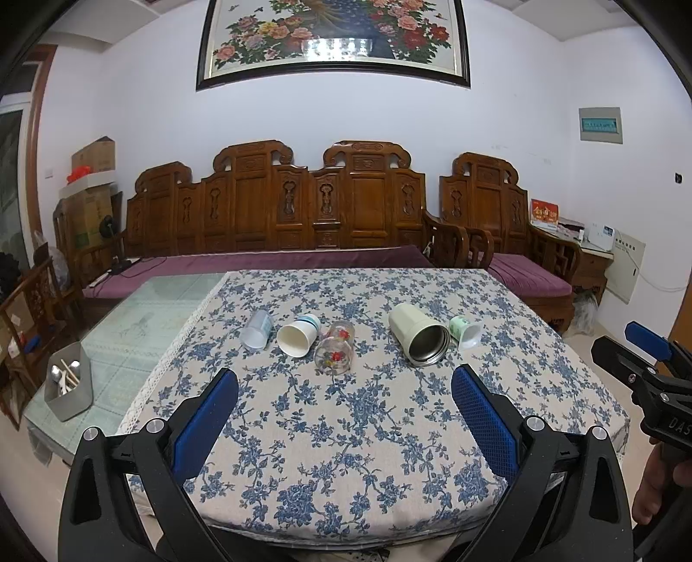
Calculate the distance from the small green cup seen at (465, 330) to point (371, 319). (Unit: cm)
Just about 22.9 cm.
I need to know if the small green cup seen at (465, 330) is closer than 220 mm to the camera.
No
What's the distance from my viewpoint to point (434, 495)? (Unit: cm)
Around 25.3 cm.
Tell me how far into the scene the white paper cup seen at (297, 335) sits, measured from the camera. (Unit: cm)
I'd estimate 49.8 cm.
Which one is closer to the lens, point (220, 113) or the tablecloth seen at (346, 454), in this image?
I'd say the tablecloth seen at (346, 454).
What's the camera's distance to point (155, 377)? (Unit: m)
Looks like 0.417 m.
